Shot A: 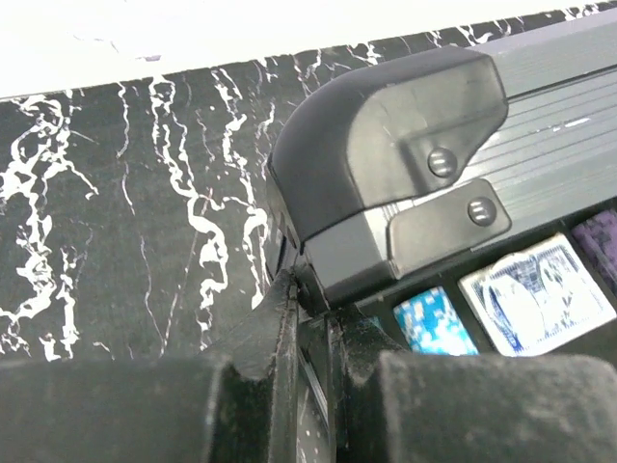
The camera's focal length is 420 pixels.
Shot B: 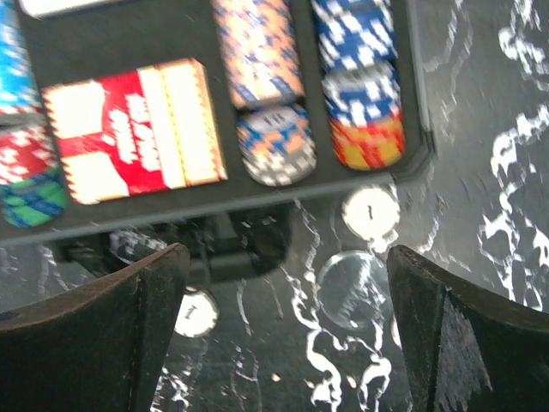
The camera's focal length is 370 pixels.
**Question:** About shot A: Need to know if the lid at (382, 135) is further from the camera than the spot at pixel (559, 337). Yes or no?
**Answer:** no

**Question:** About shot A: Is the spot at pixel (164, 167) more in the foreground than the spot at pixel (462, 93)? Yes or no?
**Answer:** no

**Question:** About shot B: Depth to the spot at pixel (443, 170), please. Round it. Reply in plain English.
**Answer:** Roughly 10 inches from the viewpoint.

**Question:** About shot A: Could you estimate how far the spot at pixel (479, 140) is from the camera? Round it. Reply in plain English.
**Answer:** Roughly 3 inches from the viewpoint.

